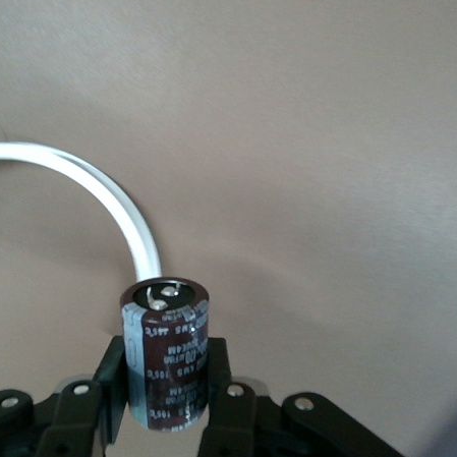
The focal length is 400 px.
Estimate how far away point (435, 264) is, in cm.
23.4
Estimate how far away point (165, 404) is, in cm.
13.1
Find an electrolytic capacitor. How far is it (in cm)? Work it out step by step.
Position in the image: (167, 350)
Edges: (164, 278), (164, 431)
Size in the image = 431 - 278 = 153 px
True size ~ 5.2 cm
Distance from the camera = focal length * true size / size in the image = 400 * 5.2 / 153 = 13.6 cm
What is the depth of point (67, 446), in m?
0.087
